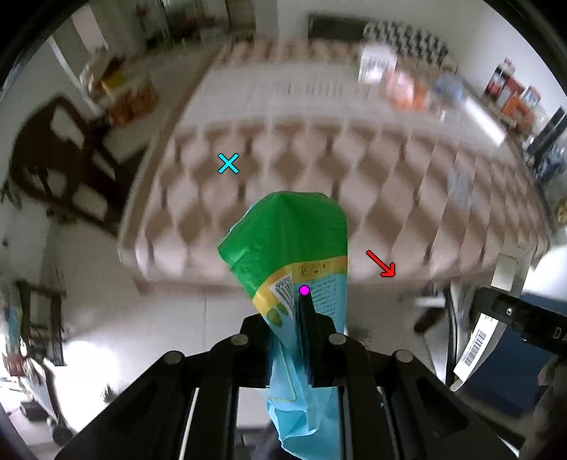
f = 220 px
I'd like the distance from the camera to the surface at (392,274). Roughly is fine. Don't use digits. Two hundred ninety-four millimetres
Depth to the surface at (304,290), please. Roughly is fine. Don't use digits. One hundred eight millimetres
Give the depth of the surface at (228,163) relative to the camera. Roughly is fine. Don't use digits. Three hundred thirty-three millimetres
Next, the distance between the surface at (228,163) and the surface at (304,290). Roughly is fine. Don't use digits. Two hundred eighty-one millimetres
